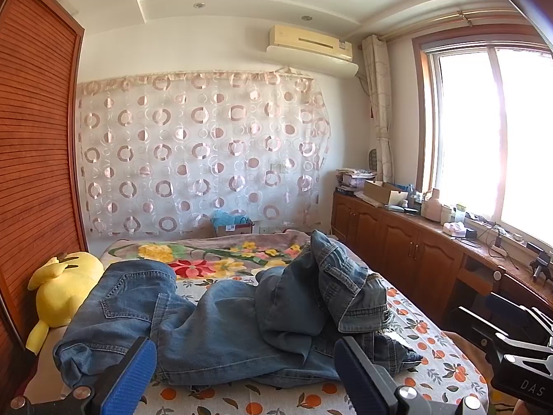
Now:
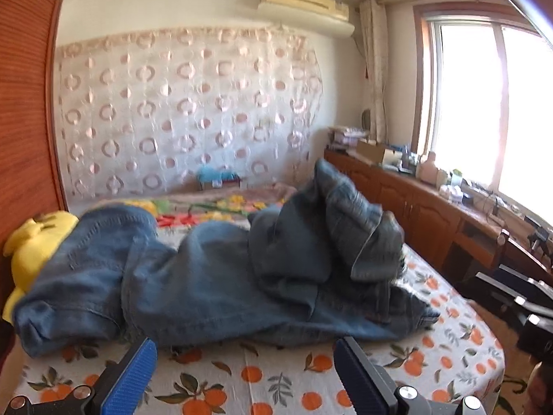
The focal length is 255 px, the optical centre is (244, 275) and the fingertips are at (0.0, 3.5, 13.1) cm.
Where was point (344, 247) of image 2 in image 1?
[333, 306]
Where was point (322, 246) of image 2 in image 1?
[316, 305]
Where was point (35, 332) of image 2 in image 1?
[76, 368]
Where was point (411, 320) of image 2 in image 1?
[394, 364]
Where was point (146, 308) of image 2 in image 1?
[172, 356]
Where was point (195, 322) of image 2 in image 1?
[210, 368]
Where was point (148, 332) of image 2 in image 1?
[173, 374]
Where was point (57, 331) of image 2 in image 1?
[94, 368]
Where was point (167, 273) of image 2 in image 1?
[188, 327]
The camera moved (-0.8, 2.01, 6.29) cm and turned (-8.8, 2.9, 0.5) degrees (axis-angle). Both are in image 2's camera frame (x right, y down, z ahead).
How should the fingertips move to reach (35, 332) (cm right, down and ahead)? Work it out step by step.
Same point in image 1: (76, 368)
Lens distortion: too large to triangulate
Estimated depth ≈ 18.4 cm
Right of the camera ≈ -20.7 cm
Down from the camera ≈ 5.6 cm
From the fingertips = (right, down, depth) - fingertips = (-20.7, 5.6, 18.4) - (0.0, 3.5, 13.1) = (-20.7, 2.1, 5.3) cm
Between the fingers? no
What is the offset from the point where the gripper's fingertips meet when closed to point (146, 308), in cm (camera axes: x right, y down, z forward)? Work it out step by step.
Same point in image 1: (172, 356)
Lens distortion: small
Without the rotation = (172, 356) rotated by (8.8, -2.9, -0.5) degrees = (161, 316)
Parallax in x = 161 - 146 = 15 px
Pixels from centre = 161 - 244 = -83 px
Depth = (focal length · move right - pixels from centre · move ahead) / parallax = (255 · (-0.8) - (-83) · 6.29) / 15 = (-204 - (-522.07)) / 15 = 318.07 / 15 = 21.2 cm
Right of the camera ≈ -8.7 cm
Down from the camera ≈ 3.0 cm
From the fingertips = (right, down, depth) - fingertips = (-8.7, 3.0, 21.2) - (0.0, 3.5, 13.1) = (-8.7, -0.5, 8.1) cm
Between the fingers? no
